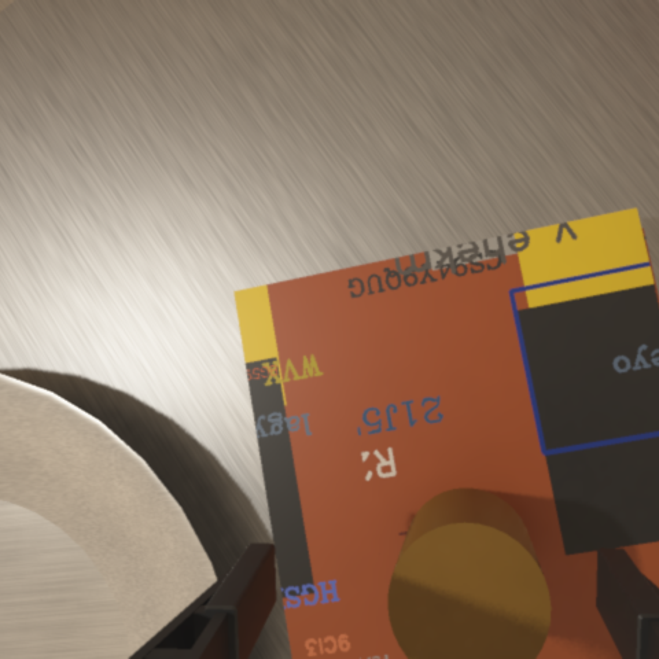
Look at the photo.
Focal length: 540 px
Is the book sitting left or right of the fingertips?
A. right
B. left

A.

With respect to the gripper, is pixel (518,534) located on the left or on the right?
A. right
B. left

A.

Give me the side offset to the cylinder, measured from the fingertips.

Right by 0.9 cm.

